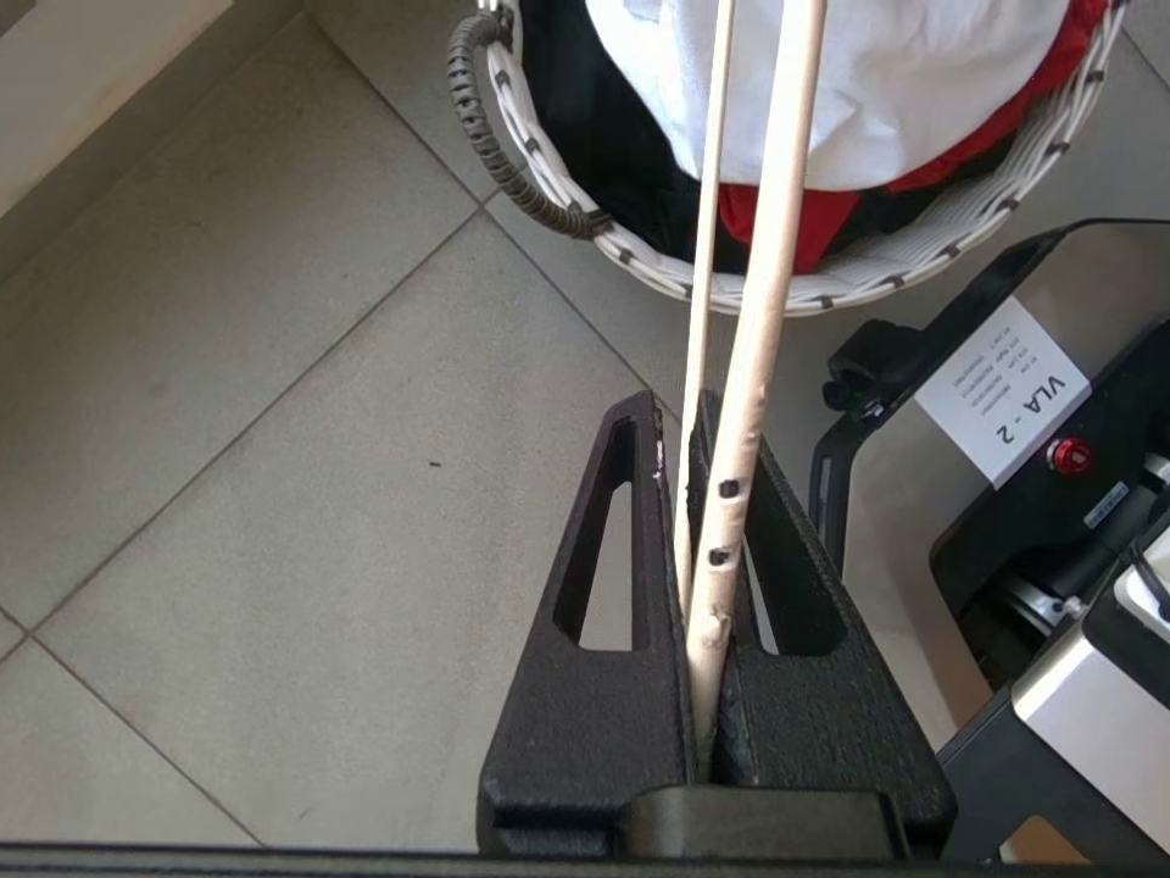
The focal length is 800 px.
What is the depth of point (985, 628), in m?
0.609
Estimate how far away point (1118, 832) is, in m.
0.406
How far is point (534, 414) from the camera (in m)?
0.807
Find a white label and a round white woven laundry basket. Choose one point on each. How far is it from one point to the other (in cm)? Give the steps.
White label: pixel (1007, 388), depth ≈ 58.3 cm
Round white woven laundry basket: pixel (892, 260), depth ≈ 50.4 cm
Offset across the image ≈ 13.6 cm
Depth offset = 58.3 - 50.4 = 7.9 cm
Total distance = √(offset across the image² + depth offset²) = √(13.6² + 7.9²) = 15.7 cm
